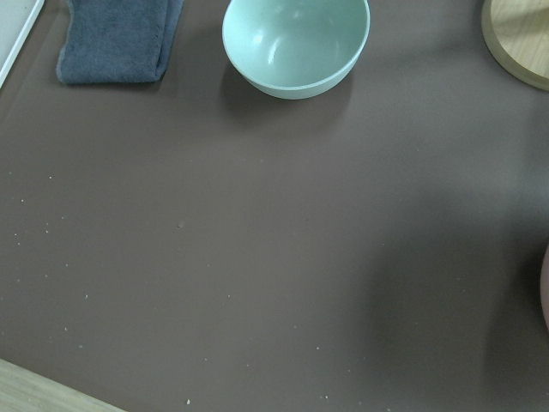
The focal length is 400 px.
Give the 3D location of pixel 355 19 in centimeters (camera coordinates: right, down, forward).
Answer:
(7.4, -17.2, 36.7)

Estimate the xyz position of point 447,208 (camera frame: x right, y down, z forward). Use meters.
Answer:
(0.154, 0.003, 0.356)

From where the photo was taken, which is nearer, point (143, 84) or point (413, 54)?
point (413, 54)

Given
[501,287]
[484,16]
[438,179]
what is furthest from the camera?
[484,16]

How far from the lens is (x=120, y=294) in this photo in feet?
1.256

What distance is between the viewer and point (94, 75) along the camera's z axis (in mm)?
438

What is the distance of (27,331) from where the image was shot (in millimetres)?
387

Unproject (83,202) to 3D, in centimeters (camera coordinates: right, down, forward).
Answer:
(-19.9, -0.2, 41.2)

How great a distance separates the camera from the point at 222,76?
42.2 centimetres

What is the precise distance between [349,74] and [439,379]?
0.958 feet

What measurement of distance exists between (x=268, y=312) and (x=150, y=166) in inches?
7.56

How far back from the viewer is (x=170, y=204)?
0.397 metres

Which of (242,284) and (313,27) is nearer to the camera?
(242,284)

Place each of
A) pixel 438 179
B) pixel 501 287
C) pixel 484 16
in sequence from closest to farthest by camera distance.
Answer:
1. pixel 501 287
2. pixel 438 179
3. pixel 484 16

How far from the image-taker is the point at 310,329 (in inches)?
13.76

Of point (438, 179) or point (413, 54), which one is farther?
point (413, 54)

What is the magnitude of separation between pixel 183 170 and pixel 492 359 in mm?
326

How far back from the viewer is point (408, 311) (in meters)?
0.341

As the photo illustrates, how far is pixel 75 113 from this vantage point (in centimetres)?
43.9

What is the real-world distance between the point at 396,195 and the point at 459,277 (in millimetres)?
89

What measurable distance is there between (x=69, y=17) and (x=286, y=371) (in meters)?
0.466

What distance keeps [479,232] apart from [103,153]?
0.378 m

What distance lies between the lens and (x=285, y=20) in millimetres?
408
